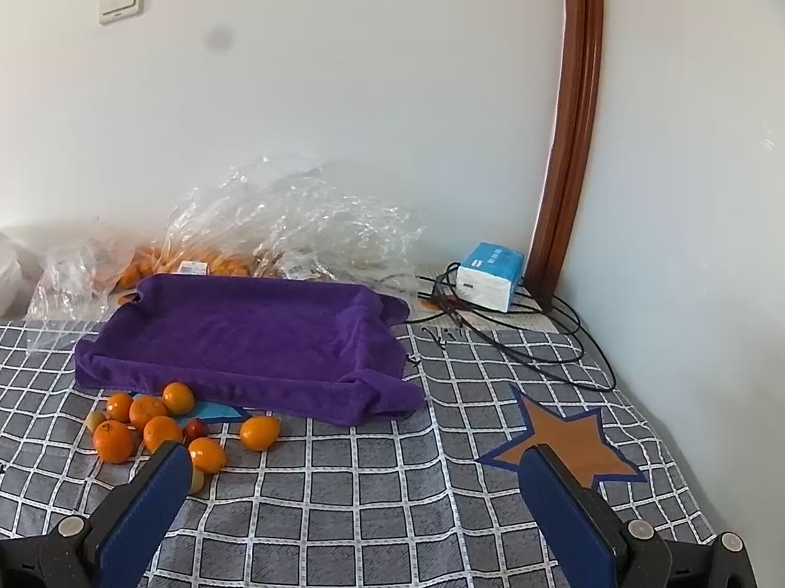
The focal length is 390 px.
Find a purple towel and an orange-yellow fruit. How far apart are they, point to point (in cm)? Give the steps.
Purple towel: pixel (277, 345), depth: about 46.5 cm
Orange-yellow fruit: pixel (259, 432), depth: about 33.6 cm
Offset in the image plane: about 7.7 cm
Depth offset = 46.5 - 33.6 = 12.9 cm
Straight-line distance = sqrt(offset in the image plane^2 + depth offset^2) = sqrt(7.7^2 + 12.9^2) = 15.0 cm
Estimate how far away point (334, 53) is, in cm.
49.5
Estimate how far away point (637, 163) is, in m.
0.418
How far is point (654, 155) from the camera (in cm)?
37.7
